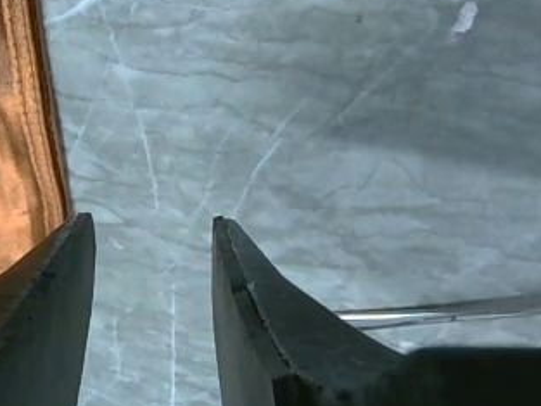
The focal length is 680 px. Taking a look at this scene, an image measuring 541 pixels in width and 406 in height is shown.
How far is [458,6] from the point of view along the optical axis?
14.3cm

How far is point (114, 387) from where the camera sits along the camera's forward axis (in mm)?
276

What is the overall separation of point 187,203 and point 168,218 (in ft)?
0.034

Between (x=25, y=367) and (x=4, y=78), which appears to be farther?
(x=4, y=78)

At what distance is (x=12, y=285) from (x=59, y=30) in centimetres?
9.2

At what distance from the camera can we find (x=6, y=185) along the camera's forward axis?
209 millimetres

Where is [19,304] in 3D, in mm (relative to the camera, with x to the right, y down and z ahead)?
(-35, 14, 92)

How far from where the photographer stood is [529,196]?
17.0 cm

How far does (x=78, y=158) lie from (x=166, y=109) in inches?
1.45

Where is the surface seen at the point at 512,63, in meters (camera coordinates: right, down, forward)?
(0.050, -0.030, 0.149)

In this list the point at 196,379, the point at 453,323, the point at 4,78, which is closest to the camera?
the point at 4,78

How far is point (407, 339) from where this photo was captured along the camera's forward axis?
0.697 feet

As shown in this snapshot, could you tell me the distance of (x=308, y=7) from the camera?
15.0 centimetres

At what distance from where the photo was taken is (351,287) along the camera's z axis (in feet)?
0.672

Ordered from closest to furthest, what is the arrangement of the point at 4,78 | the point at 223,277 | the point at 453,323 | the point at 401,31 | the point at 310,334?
the point at 310,334, the point at 223,277, the point at 401,31, the point at 4,78, the point at 453,323

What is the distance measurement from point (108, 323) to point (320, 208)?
0.104m

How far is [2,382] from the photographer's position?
7.7 cm

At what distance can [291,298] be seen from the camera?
0.328 ft

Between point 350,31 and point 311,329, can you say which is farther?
point 350,31

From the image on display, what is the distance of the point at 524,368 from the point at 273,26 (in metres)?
0.129

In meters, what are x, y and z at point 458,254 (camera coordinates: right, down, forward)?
(0.048, 0.013, 0.187)

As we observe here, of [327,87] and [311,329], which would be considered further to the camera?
[327,87]

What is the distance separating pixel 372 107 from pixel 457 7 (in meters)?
0.031
